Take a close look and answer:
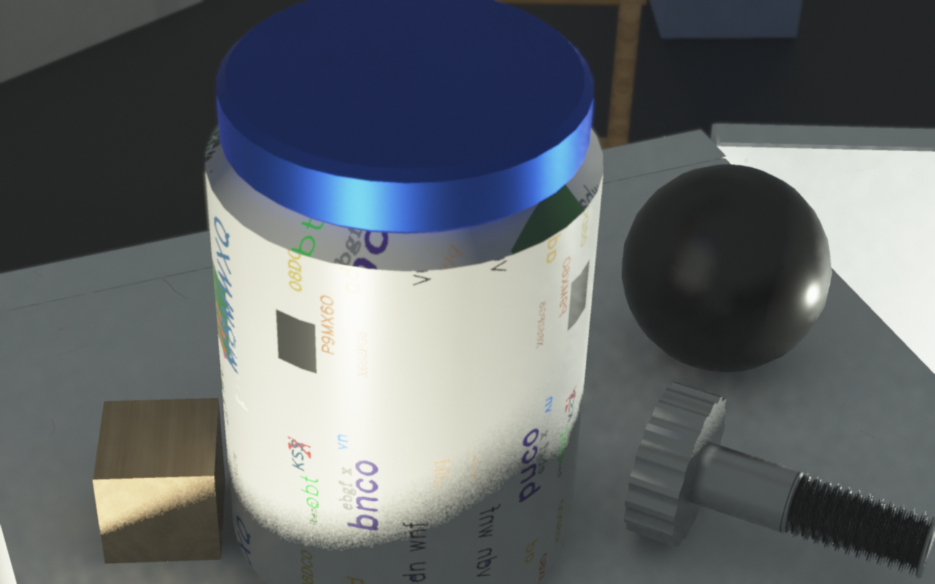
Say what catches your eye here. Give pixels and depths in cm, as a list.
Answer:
- jar [403, 289]: 32.7 cm
- bolt [753, 490]: 40.0 cm

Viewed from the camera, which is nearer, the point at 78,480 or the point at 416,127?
the point at 416,127

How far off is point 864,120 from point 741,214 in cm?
293.3

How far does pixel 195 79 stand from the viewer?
3322mm

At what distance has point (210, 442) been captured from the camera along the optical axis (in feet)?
1.32

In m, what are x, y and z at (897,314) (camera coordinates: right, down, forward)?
(0.155, 0.008, 0.612)

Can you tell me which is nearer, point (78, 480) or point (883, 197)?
point (78, 480)

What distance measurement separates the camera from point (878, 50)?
137.57 inches

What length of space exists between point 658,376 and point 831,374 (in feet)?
0.16

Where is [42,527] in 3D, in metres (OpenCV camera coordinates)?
(-0.105, 0.058, 0.417)

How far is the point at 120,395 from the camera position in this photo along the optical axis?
18.01 inches

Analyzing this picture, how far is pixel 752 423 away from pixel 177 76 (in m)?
2.98

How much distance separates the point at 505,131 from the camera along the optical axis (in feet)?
1.08

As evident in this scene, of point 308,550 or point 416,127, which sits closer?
point 416,127

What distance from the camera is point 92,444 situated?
17.38 inches

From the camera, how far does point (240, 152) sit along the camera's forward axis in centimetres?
33.2

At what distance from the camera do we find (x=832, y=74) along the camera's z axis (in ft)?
11.19

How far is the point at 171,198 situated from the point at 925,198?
98.77 inches
